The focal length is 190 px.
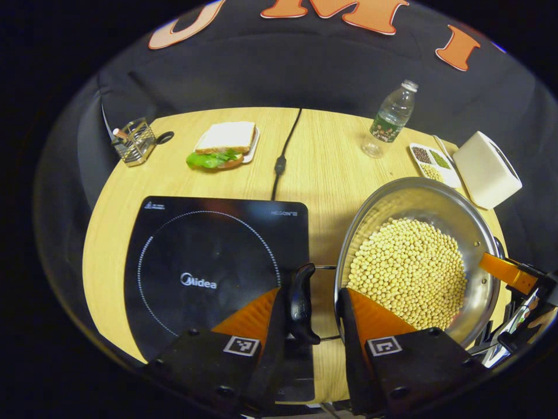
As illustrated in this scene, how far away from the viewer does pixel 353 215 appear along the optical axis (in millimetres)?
293

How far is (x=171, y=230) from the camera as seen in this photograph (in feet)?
0.717

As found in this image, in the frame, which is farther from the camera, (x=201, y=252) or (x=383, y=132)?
(x=383, y=132)

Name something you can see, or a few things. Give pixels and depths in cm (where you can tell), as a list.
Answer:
- water bottle (389, 120)
- black induction cooktop (203, 255): 20.3 cm
- wire rack (135, 142)
- steel pot (423, 198): 19.6 cm
- plate (251, 151): 35.0 cm

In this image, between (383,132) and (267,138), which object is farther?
(267,138)

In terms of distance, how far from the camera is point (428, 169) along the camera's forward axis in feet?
1.102

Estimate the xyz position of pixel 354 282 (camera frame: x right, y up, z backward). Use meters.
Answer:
(0.082, -0.095, -0.183)

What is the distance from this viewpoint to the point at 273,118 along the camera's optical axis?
17.70 inches

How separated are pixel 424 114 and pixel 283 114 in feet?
1.596

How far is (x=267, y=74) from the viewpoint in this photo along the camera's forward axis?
1.343ft

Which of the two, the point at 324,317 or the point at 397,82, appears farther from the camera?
the point at 397,82

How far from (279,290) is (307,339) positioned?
5.2 centimetres

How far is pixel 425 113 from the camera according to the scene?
413 millimetres

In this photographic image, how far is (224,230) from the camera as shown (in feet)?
0.725

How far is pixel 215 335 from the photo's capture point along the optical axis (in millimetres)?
69

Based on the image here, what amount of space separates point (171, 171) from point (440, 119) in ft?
2.774

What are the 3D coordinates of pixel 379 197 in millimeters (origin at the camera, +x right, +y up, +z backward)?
(105, 15, -174)

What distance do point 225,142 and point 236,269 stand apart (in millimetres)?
247
